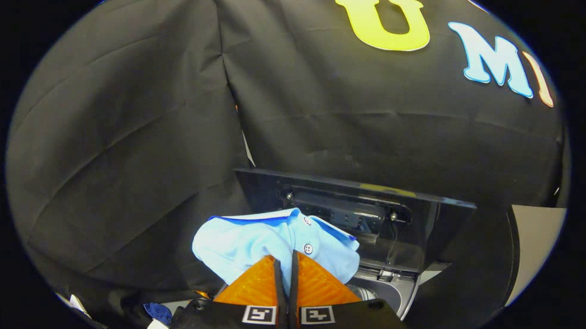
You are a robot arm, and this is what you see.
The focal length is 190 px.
- the spot at pixel (x=236, y=96) camera range: 70.2 cm
- sensor-to-spot at pixel (x=272, y=273) distance: 10.0 cm
- the spot at pixel (x=455, y=176) distance to camera: 58.9 cm
- the spot at pixel (x=192, y=87) observed depth: 58.9 cm
